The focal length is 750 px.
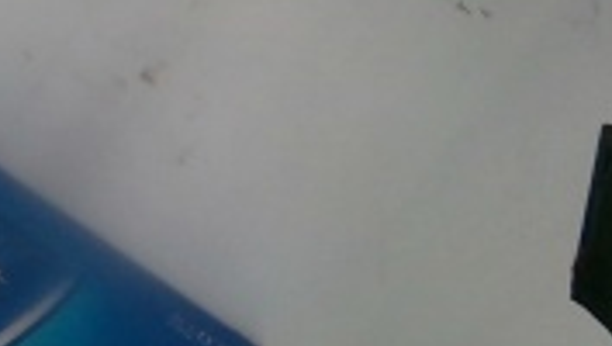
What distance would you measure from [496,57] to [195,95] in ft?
0.443

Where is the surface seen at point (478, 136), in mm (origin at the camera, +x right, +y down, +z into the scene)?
(76, -17, 357)

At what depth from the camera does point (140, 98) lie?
0.345m

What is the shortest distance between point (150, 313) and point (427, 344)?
0.135 m

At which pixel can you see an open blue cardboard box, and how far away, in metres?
[91,344], 0.269 metres

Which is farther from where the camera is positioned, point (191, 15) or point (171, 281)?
point (171, 281)

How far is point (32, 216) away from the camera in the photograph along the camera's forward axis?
0.327m

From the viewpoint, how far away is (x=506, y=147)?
35.9cm

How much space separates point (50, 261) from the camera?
30.1cm

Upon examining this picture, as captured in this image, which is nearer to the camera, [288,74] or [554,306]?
[288,74]

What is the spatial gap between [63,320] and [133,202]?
0.313ft

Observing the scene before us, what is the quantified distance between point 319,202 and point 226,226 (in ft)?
0.149

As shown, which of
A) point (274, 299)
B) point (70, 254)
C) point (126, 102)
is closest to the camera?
point (70, 254)

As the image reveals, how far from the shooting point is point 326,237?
36.4 centimetres

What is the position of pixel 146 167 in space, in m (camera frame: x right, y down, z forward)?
(-0.076, -0.002, 0.352)

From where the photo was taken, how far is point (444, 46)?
1.139ft

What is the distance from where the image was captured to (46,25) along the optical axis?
33.5 centimetres

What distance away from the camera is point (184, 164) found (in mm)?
353
